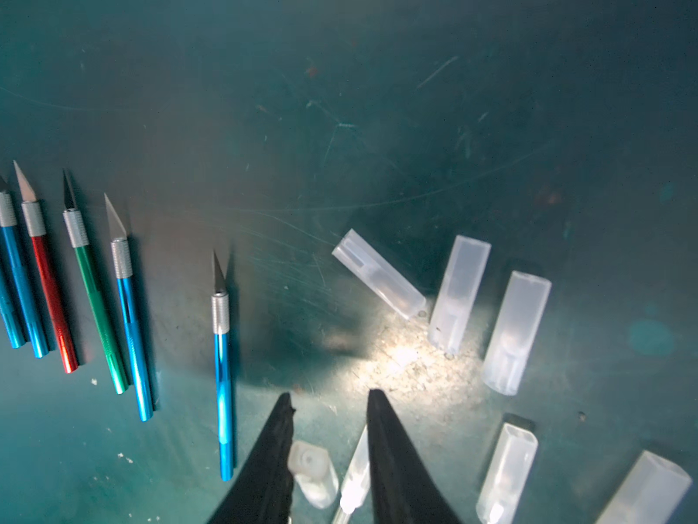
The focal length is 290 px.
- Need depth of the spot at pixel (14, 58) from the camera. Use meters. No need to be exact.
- roughly 0.14 meters
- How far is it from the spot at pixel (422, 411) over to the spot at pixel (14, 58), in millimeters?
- roughly 276 millimeters
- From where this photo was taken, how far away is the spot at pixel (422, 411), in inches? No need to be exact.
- roughly 5 inches
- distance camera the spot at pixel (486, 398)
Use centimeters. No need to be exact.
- roughly 13 centimeters
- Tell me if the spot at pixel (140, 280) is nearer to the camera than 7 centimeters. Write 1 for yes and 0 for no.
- 0
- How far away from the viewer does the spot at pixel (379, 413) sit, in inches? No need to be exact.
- roughly 3 inches
